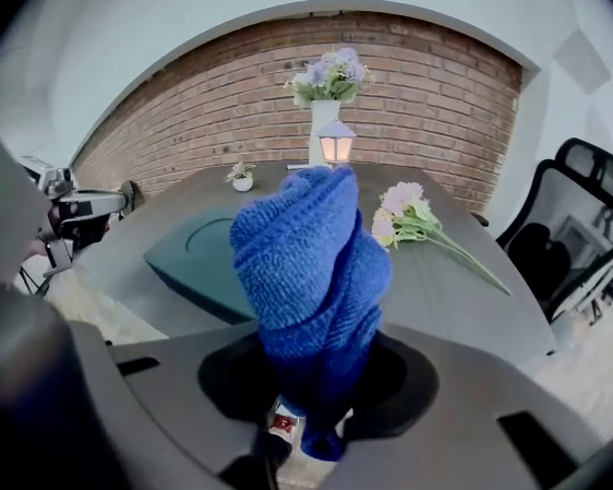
> Estimate how far from the lens the point at 458,290 is. (Unit: cm)
17.7
> How much more distant from the viewpoint is the point at 226,239 than the blue cloth at 310,273? (Unit: cm)
13.8
> Given 32 centimeters, is the point at 172,213 nearer the camera than that?
No.
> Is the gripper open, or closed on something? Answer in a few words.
Closed on something.
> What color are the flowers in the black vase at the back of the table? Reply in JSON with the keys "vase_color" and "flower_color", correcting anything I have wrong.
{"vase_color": "white", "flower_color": "light purple"}
> Of the two, the point at 327,235 and the point at 189,172, which one is farther back?
point at 189,172
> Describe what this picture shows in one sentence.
A gripper holds a bunched-up blue cloth in front of a gray table with flowers, a small lit lantern, a little potted plant and a dark green object on it, with a brick wall behind and an office chair to the right.
